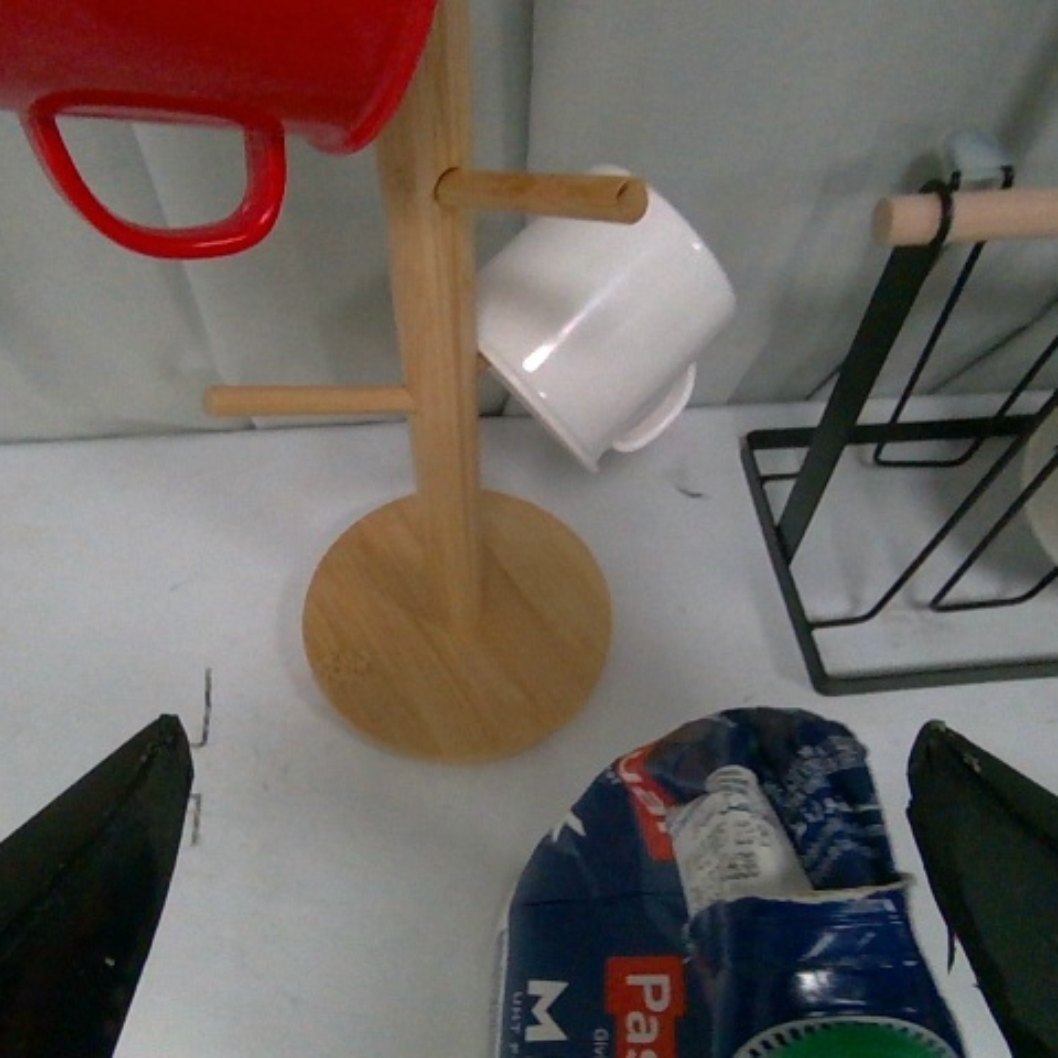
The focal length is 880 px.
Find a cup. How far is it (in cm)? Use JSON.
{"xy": [596, 314], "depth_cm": 24.5}
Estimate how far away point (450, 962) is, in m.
0.296
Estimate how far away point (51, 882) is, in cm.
7.2
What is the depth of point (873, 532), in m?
0.385
